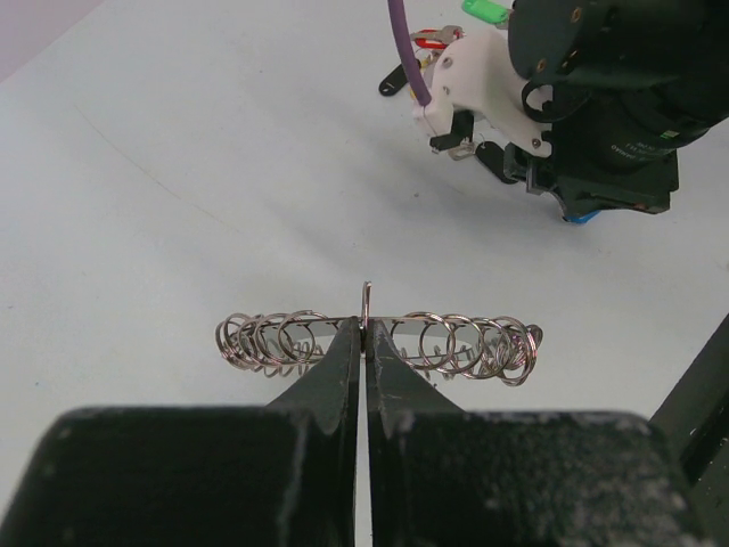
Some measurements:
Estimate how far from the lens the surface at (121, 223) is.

425 millimetres, roughly.

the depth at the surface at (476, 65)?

About 239 millimetres.

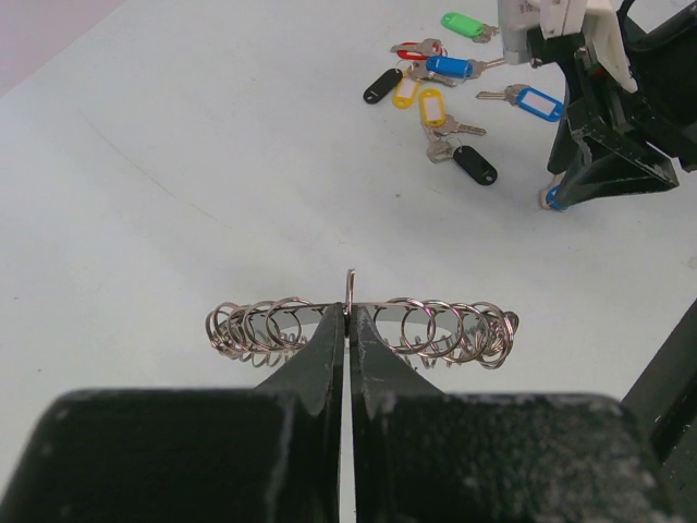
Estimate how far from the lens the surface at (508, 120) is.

416 millimetres, roughly.

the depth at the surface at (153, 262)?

About 406 millimetres.

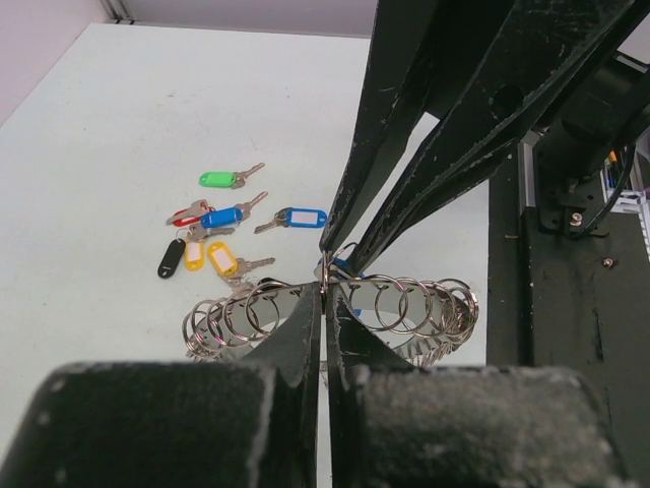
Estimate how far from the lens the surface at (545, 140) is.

458 millimetres, roughly.

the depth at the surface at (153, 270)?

About 444 millimetres.

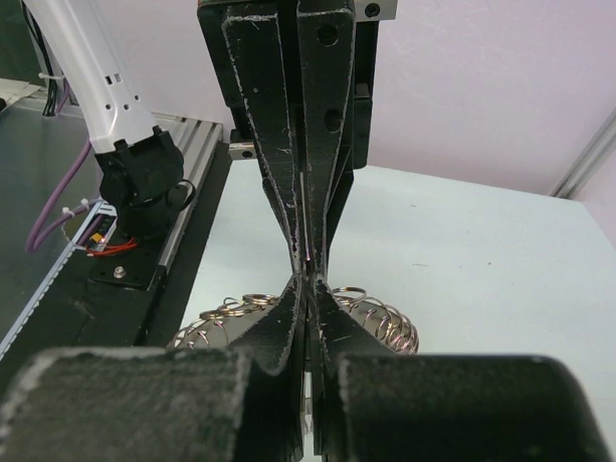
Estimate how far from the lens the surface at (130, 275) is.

479 millimetres, roughly.

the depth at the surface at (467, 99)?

About 704 millimetres.

